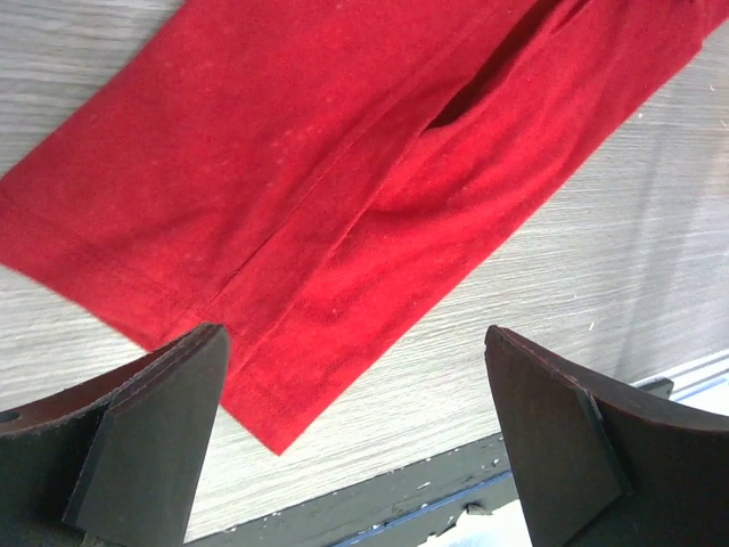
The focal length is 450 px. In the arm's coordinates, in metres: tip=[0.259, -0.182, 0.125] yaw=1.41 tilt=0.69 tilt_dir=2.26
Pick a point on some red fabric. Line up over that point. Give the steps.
Red fabric: pixel (297, 170)
Spot straight below the gripper: (258, 243)
Offset right in the image ≈ 0.023 m
Offset up in the image ≈ 0.037 m
Image right, in the arm's axes = (cos(yaw), sin(yaw)) = (cos(1.41), sin(1.41)) = (0.160, 0.987)
Image up, in the arm's axes = (-sin(yaw), cos(yaw)) = (-0.987, 0.160)
Move = offset right · image right + offset up · image up = 0.023 · (0.160, 0.987) + 0.037 · (-0.987, 0.160) = (-0.033, 0.029) m
Target = tip + move = (0.259, -0.182) + (-0.033, 0.029) = (0.226, -0.153) m
Length of the move = √((-0.033)² + 0.029²) = 0.044 m
Lined up already (within 0.02 m)? 0.044 ≥ 0.02, so no
